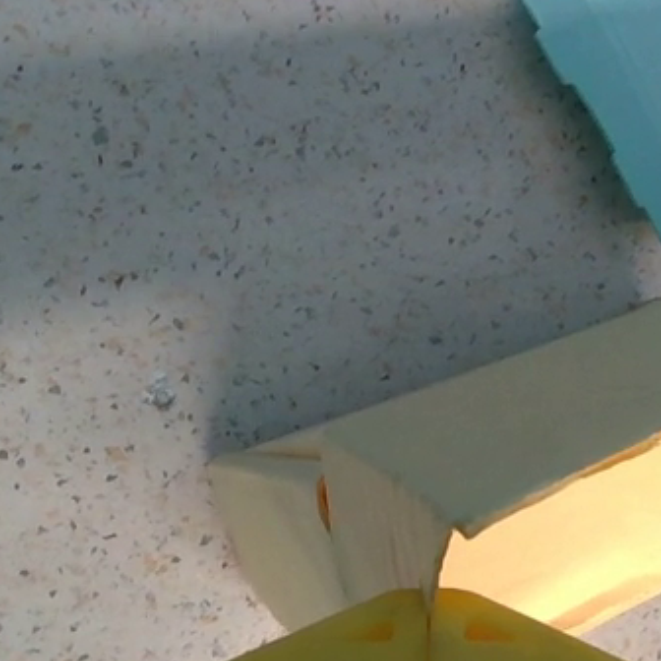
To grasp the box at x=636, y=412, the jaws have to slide right.
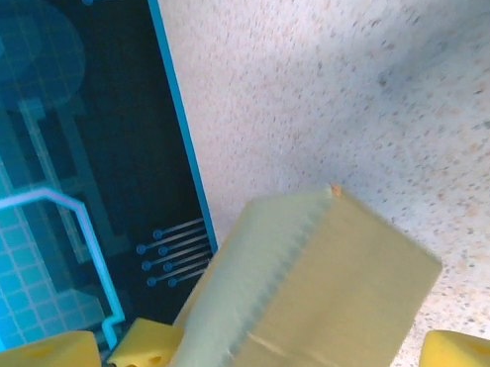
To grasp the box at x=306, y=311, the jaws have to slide right.
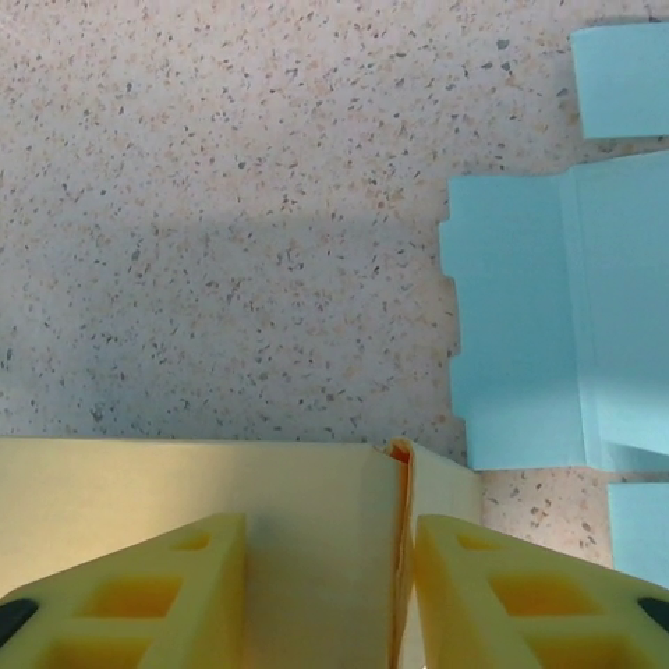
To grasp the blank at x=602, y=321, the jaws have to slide right.
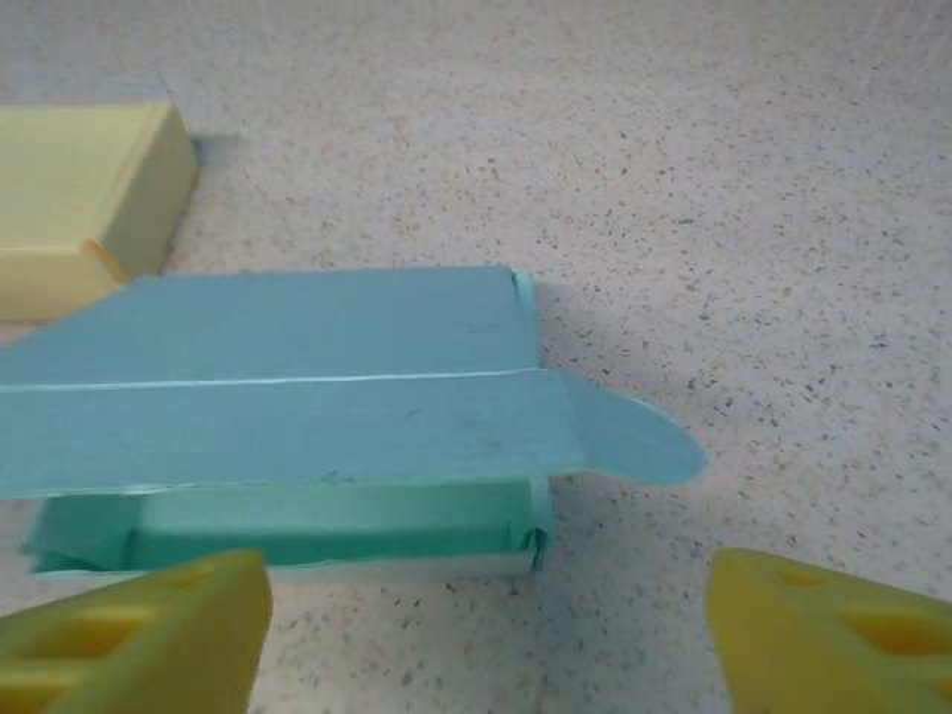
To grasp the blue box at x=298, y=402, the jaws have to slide left.
